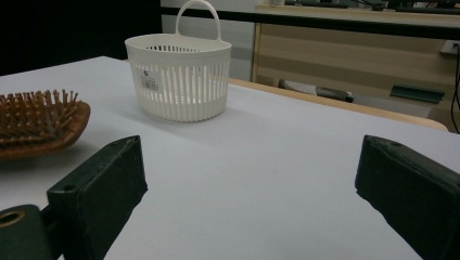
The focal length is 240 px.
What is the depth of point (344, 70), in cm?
131.6
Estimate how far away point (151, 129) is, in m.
0.320
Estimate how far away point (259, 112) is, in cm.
37.9
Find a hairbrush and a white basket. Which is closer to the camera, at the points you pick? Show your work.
Hairbrush: pixel (43, 116), depth ≈ 24.0 cm
White basket: pixel (179, 62), depth ≈ 28.9 cm
Comparison: 24.0 < 28.9
Answer: hairbrush
